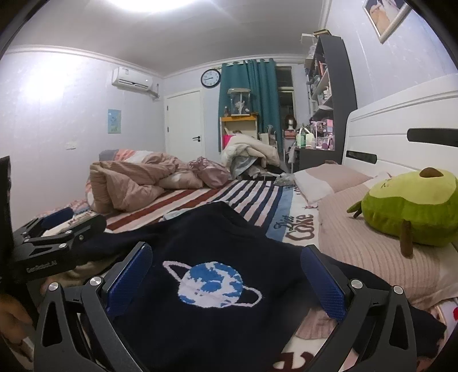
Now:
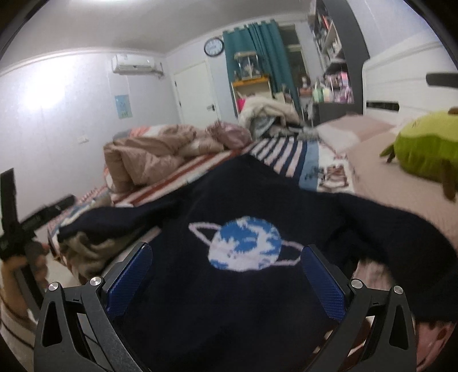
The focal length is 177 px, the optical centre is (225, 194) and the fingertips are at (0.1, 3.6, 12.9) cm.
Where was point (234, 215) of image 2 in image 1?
[204, 259]
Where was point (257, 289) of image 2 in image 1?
[218, 324]
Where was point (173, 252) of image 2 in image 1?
[147, 284]
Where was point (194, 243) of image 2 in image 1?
[167, 278]
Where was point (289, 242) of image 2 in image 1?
[250, 288]
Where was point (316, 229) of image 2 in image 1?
[276, 277]
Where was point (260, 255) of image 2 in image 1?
[223, 296]
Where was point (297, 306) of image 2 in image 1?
[251, 340]
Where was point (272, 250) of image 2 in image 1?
[234, 293]
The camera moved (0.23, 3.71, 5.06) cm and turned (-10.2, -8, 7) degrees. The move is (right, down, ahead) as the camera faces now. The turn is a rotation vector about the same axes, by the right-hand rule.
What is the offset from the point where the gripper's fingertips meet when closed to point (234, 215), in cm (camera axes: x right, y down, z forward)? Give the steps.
In image 1: (204, 259)
Lens distortion: too large to triangulate
Estimated depth ≈ 38.9 cm
Right of the camera = (x - centre x) · depth / focal length = (234 - 225) · 38.9 / 177 = 2.0 cm
Down from the camera = (y - centre y) · depth / focal length = (215 - 194) · 38.9 / 177 = 4.6 cm
From the fingertips = (right, down, depth) - fingertips = (2.0, 4.6, 38.9) - (0.1, 3.6, 12.9) = (1.9, 1.0, 26.0) cm
Would closing now pinch that exact spot? no
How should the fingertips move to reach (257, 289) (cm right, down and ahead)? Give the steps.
In image 1: (218, 324)
Lens distortion: too large to triangulate
Estimated depth ≈ 23.2 cm
Right of the camera ≈ 4.7 cm
Down from the camera ≈ 14.2 cm
From the fingertips = (right, down, depth) - fingertips = (4.7, 14.2, 23.2) - (0.1, 3.6, 12.9) = (4.6, 10.6, 10.3) cm
Would closing now pinch that exact spot? no
